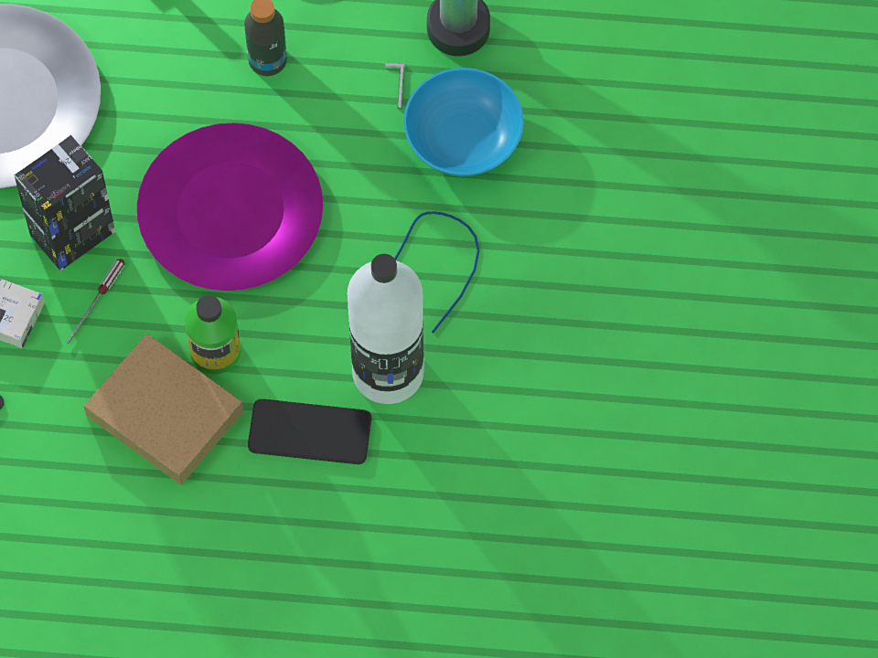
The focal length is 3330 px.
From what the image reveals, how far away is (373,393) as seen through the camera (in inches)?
159.70

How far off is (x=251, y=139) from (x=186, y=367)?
0.33 meters

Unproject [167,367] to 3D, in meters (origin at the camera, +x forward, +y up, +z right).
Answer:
(4.061, -0.047, -0.331)

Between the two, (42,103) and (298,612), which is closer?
(298,612)

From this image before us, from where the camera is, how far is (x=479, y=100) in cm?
423.5

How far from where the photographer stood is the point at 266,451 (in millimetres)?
4045

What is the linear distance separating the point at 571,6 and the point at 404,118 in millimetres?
284

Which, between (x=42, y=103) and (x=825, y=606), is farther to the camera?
(x=42, y=103)

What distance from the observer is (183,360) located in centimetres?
406.5

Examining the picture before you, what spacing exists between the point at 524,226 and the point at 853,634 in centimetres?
66.2

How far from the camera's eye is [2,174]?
4.19 meters

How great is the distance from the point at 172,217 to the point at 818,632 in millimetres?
955

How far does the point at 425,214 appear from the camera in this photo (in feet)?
13.71

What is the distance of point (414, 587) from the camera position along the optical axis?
3984mm

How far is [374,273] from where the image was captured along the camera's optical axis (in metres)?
3.81

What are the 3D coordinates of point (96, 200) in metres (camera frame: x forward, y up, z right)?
(4.065, 0.157, -0.418)

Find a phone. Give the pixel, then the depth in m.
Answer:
[309,431], 4.055 m

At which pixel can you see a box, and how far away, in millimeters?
[65,202], 4010 millimeters
